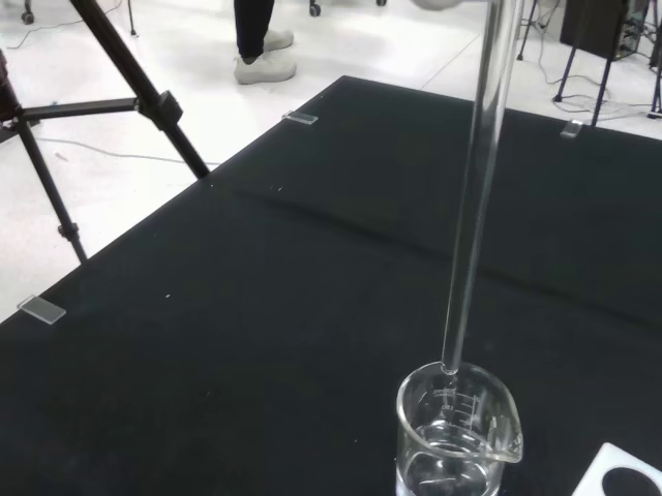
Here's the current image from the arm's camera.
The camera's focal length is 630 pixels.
Q1. Depth comparison between the black tripod at pixel (104, 103) and the point at (325, 85): which is farther? Tell me briefly.
A1. Looks like the point at (325, 85).

Q2. Depth comparison between the point at (527, 114) and the point at (415, 69): which is farther? Tell me briefly.
A2. Looks like the point at (415, 69).

Q3. Depth comparison between the point at (139, 348) and the point at (134, 133): which is farther? Tell me briefly.
A3. Looks like the point at (134, 133).

Q4. What's the camera depth reading for the point at (409, 333)? Tell me briefly.
A4. Roughly 21.4 inches.

Q5. Could you estimate how far the point at (313, 379) is from the camera? Tell me briefly.
A5. 19.9 inches.

Q6. How far do you reckon the point at (313, 379) is from the black tripod at pixel (104, 103)? Tell me briefly.
A6. Best guess: 16.9 inches.

